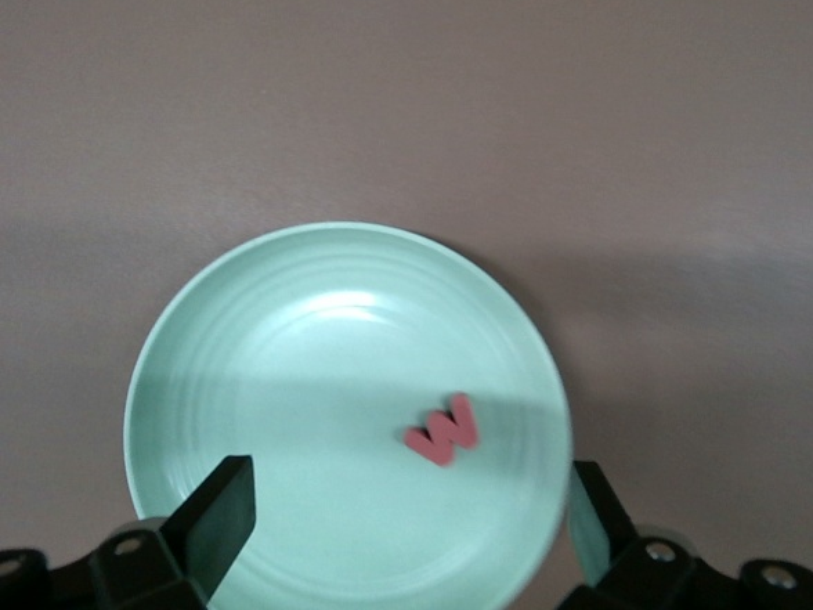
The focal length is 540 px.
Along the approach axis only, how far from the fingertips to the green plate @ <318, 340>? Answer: To be level with the green plate @ <318, 340>, the gripper must still advance 9.4 cm.
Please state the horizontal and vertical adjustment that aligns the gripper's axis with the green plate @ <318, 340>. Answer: Aligning the claw with the green plate @ <318, 340> in the tool frame takes 5.1 cm left and 2.7 cm up.
